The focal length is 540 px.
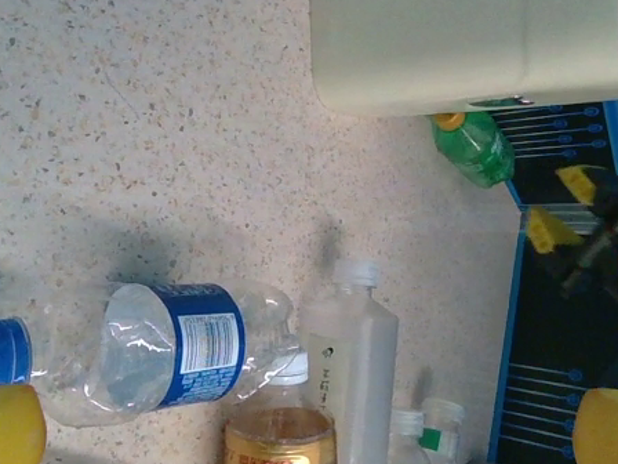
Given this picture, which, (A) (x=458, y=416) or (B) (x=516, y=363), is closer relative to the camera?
(A) (x=458, y=416)

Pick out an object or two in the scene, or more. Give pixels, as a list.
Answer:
- clear blue-labelled bottle (148,351)

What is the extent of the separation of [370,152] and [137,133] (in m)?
0.241

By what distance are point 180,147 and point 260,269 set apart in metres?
0.099

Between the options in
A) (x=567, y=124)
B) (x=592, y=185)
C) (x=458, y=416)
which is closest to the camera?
(x=592, y=185)

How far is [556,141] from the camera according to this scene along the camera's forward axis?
29.35 inches

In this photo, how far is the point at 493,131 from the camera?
1.824 feet

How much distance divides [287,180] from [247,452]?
0.571 feet

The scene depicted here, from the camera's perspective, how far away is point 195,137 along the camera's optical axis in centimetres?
29.9

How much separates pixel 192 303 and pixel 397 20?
0.228 meters

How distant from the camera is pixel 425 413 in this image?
528 millimetres

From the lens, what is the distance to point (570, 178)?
49.6 centimetres

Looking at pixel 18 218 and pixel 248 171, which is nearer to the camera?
pixel 18 218

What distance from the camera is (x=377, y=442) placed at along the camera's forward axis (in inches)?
14.29

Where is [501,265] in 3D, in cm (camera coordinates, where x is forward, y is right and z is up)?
(79.8, 28.4, -5.0)

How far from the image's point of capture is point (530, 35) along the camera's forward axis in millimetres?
299

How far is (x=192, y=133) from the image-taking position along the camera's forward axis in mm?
297

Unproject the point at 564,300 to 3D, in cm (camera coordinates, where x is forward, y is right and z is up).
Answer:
(86.7, 41.0, -10.9)
